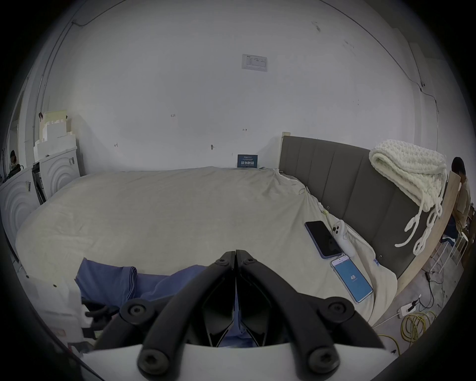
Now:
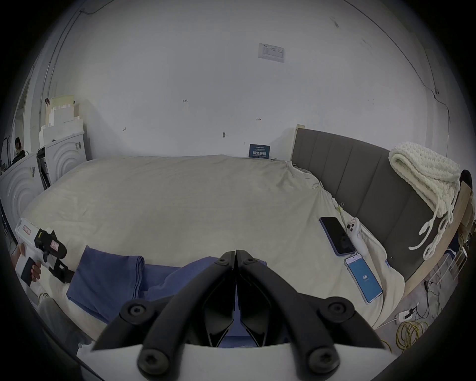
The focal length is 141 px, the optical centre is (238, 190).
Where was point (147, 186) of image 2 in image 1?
[139, 201]
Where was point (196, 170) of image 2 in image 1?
[186, 183]
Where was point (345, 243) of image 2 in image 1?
[332, 245]
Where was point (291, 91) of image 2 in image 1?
[275, 99]
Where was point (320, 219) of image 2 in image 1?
[306, 223]
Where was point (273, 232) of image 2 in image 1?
[258, 239]
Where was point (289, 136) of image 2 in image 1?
[276, 144]
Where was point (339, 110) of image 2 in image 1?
[324, 114]
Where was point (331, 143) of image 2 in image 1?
[315, 149]
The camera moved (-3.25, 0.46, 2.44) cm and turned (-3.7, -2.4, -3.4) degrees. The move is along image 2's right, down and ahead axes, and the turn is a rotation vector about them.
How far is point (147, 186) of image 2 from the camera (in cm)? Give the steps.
In image 1: (139, 201)
Lens distortion: too large to triangulate
Estimated depth ~ 55.0 cm
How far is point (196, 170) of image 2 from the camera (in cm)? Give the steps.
In image 1: (186, 183)
Lens distortion: small
With the camera's turn undone = (186, 183) rotated by (3.7, 2.4, 3.4) degrees = (193, 171)
Shift in x = 193 - 196 = -3 px, too small to triangulate
Estimated depth ~ 76.6 cm
